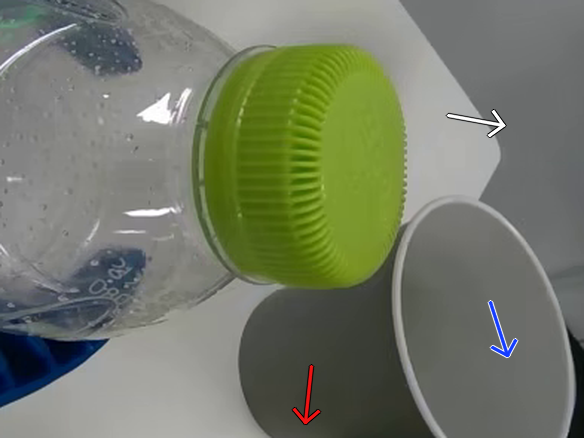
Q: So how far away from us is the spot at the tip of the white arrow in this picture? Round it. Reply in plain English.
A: 194 cm or so.
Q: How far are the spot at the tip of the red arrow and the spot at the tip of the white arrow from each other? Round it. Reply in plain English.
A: approx 168 cm
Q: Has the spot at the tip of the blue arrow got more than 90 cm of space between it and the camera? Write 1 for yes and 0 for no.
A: 0
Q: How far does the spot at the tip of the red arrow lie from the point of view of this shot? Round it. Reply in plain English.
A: The spot at the tip of the red arrow sits about 49 cm away.
